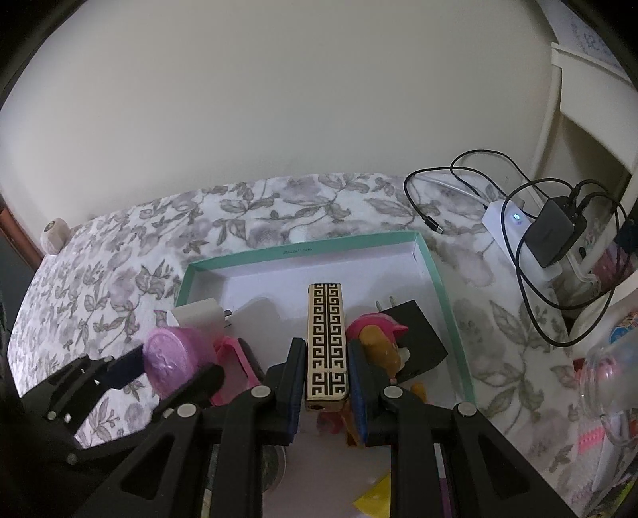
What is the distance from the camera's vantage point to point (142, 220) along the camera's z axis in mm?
352

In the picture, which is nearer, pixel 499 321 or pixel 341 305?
pixel 341 305

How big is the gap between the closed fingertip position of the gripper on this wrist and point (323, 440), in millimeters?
79

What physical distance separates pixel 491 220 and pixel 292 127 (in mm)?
303

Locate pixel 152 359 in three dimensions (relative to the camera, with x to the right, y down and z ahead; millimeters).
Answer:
(-108, 49, 122)

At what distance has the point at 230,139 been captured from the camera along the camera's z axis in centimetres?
33.2

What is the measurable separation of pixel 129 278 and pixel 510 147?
62.6cm

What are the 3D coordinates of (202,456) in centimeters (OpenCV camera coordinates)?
(-3.9, 5.7, 5.7)

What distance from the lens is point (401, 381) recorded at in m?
0.152

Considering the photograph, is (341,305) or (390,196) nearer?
(341,305)

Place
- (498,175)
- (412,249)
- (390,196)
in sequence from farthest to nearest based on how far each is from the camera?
(498,175), (390,196), (412,249)

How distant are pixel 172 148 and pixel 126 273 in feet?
0.783

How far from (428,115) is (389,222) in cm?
19.4

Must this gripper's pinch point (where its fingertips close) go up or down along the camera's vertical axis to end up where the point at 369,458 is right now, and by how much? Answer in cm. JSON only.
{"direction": "down", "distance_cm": 8.8}

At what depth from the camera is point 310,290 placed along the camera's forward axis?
14.9 centimetres

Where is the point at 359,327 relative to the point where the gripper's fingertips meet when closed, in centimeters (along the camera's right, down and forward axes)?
(2.0, -1.0, 0.8)

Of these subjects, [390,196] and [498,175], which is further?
[498,175]

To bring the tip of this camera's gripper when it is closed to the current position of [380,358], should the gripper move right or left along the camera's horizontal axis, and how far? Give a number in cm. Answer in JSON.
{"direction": "right", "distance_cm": 3.0}

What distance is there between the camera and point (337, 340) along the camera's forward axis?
121 mm

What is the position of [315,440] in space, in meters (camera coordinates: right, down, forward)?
(-0.006, 0.114, 0.149)

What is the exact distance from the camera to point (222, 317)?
0.597 feet

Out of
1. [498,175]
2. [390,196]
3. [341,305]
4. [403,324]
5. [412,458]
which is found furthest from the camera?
[498,175]

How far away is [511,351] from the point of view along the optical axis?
0.164 m

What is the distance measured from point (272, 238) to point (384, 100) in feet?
0.824

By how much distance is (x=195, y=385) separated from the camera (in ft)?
0.359

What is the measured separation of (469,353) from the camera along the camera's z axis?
17.2 centimetres

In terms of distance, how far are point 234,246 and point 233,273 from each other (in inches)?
1.89
